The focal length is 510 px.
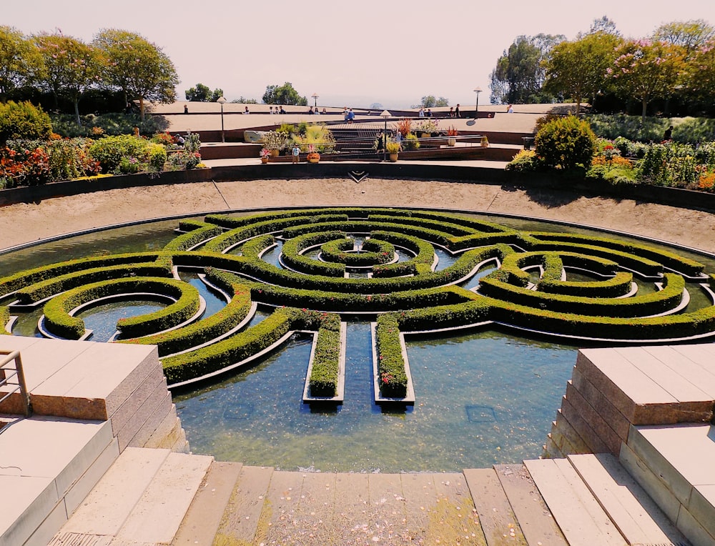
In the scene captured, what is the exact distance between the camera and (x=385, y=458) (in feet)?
36.9

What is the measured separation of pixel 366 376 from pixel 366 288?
17.6 feet

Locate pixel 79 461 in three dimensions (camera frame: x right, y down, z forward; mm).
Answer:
(-4149, 2807, 7551)

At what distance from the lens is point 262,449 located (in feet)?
37.8

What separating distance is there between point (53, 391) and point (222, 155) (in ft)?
127

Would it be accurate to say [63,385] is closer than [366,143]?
Yes

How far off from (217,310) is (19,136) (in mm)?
23166

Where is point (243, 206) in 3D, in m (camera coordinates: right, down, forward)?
(-7.84, -4.60, 34.84)

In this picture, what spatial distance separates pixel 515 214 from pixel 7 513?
31536mm

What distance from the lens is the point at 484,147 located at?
45031mm

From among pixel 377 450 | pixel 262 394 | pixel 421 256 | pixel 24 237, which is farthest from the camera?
pixel 24 237

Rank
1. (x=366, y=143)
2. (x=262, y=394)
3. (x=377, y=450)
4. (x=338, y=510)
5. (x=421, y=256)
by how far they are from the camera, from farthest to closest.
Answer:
(x=366, y=143), (x=421, y=256), (x=262, y=394), (x=377, y=450), (x=338, y=510)

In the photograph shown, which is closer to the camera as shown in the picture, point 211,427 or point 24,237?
point 211,427

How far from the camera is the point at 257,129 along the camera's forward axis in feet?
171

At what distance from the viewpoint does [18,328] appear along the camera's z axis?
1744 centimetres

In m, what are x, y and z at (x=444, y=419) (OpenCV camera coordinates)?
(2.17, 3.66, 12.67)

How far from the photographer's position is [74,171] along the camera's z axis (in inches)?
1277

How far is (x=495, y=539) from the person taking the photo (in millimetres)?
7695

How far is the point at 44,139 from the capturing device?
3319 centimetres

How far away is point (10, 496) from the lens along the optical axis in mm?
6566

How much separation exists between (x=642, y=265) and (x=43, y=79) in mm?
48196

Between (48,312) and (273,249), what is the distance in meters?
11.3

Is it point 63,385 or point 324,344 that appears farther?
point 324,344
